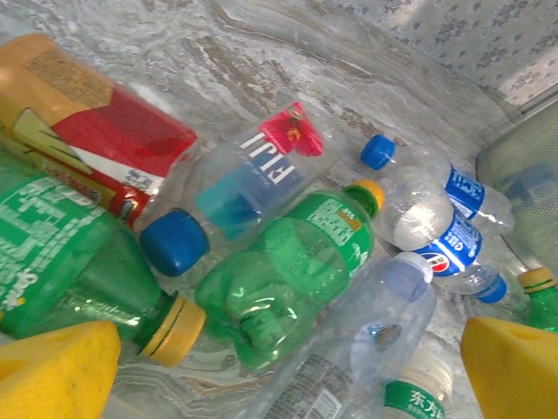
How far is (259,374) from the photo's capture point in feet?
0.666

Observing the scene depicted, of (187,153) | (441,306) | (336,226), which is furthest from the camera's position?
(441,306)

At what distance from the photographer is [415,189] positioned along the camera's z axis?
0.859ft

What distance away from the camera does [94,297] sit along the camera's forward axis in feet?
0.436

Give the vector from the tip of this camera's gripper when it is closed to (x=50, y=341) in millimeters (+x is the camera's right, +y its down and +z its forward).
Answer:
(-55, -5, -16)

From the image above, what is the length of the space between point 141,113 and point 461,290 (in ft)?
0.937

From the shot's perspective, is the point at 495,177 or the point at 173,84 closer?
the point at 173,84

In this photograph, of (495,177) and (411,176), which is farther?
(495,177)

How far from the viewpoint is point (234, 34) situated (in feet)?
1.052

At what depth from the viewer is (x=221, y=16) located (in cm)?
32.2

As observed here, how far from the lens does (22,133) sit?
6.00 inches

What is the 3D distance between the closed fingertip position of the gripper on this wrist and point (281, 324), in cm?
7.7

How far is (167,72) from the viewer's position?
0.262m

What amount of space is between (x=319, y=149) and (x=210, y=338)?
137 millimetres

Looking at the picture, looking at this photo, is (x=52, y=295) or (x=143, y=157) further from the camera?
(x=143, y=157)

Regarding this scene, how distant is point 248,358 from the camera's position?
172 mm

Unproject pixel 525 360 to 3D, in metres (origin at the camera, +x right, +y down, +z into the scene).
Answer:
(0.049, 0.030, 0.068)

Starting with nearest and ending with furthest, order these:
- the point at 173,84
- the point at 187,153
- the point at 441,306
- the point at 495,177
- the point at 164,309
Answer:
1. the point at 164,309
2. the point at 187,153
3. the point at 173,84
4. the point at 441,306
5. the point at 495,177

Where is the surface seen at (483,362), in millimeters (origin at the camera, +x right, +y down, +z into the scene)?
(49, 37, 83)

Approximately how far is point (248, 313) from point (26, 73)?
146 millimetres

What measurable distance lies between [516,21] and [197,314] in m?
0.660

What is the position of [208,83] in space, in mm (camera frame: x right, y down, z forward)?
(-61, -103, 278)

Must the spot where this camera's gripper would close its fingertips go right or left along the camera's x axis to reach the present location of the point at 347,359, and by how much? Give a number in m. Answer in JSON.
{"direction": "right", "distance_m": 0.033}

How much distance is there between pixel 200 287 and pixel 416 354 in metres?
0.147

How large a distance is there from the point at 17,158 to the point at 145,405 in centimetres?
13.0

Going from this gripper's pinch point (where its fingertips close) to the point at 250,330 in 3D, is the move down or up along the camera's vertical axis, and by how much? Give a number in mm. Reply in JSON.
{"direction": "down", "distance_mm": 23}

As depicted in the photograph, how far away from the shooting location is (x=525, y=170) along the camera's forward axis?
0.398 meters
